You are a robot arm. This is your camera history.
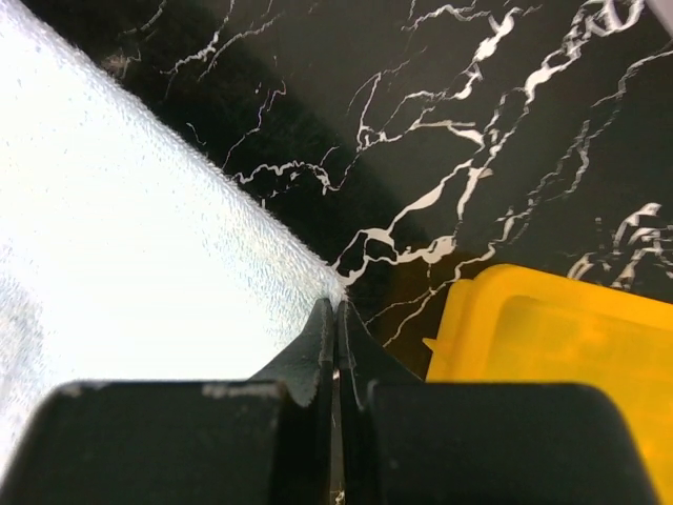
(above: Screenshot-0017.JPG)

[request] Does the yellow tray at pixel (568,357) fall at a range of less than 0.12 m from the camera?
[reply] no
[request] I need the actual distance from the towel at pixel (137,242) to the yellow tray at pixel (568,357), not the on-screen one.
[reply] 0.246 m
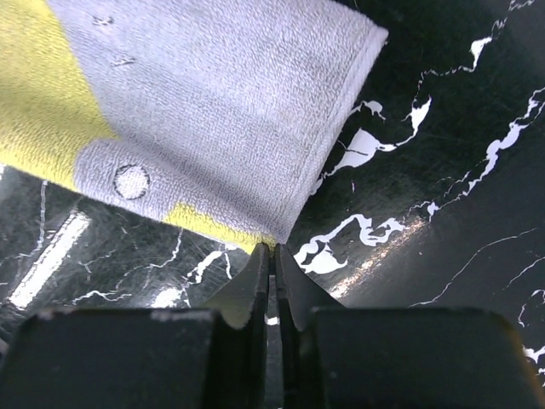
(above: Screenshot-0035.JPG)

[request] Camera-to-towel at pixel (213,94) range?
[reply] 0.146 m
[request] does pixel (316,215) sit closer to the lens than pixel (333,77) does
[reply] no
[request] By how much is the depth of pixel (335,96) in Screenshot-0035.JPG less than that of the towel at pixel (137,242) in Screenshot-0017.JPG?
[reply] 0.046 m
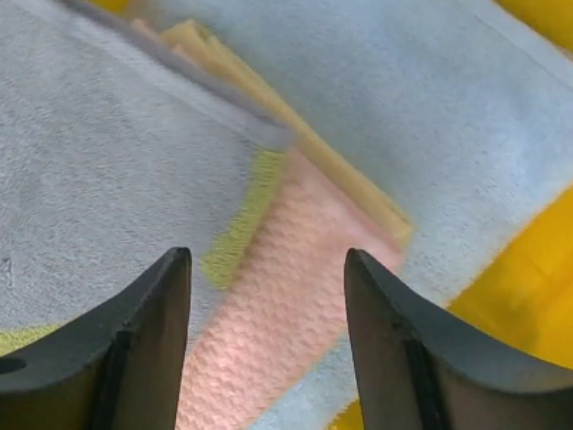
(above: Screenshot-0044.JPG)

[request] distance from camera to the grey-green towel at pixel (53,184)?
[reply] 0.195 m
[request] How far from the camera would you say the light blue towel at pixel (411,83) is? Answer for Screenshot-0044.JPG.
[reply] 0.209 m
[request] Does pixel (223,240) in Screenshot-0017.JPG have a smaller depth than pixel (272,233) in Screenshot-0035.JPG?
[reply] no
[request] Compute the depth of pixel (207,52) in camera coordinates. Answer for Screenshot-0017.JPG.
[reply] 0.201 m
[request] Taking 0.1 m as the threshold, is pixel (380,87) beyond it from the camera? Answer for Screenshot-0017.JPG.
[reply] yes
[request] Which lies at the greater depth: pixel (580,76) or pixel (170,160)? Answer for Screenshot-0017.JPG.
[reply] pixel (580,76)
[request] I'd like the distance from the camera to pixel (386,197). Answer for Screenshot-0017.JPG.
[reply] 0.222 m
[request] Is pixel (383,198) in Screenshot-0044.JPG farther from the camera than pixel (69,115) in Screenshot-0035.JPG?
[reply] yes
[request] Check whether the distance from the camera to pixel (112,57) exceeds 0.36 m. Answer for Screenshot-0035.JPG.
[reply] no
